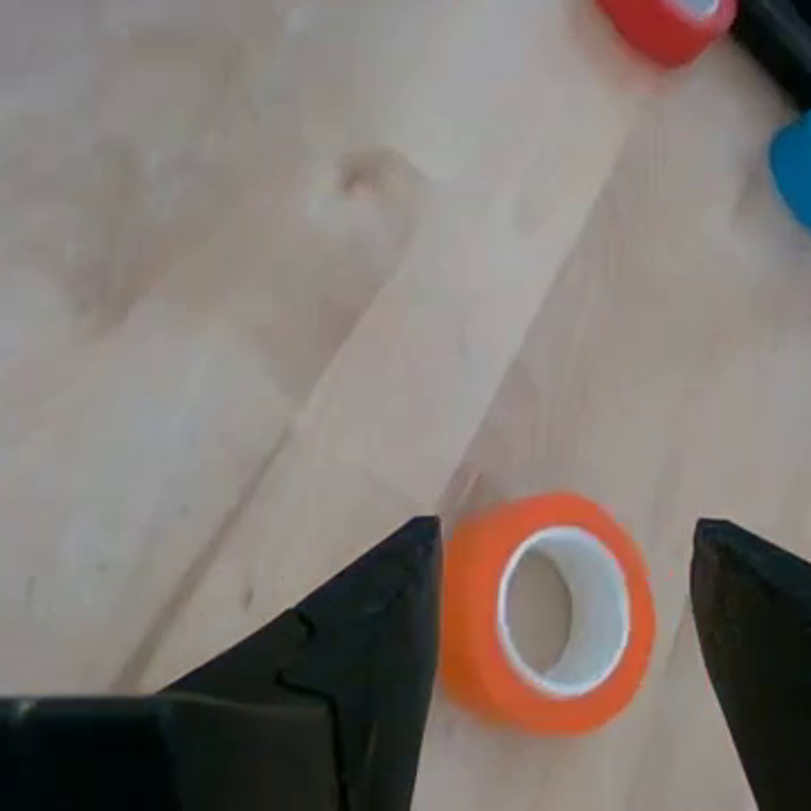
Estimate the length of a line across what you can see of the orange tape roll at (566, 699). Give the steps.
True size ~ 6.0 cm
Edge pixels: (545, 733), (551, 494)
Apparent size = sqrt((551 - 545)**2 + (733 - 494)**2) = 239 px
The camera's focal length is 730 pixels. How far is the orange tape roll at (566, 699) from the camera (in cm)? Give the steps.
Depth = focal length * true size / apparent size = 730 * 6.0 / 239 = 18.3 cm
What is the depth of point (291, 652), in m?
0.07
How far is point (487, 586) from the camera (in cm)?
18.0
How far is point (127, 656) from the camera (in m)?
0.16
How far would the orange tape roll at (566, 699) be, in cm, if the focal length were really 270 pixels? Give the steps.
Depth = focal length * true size / apparent size = 270 * 6.0 / 239 = 6.8 cm
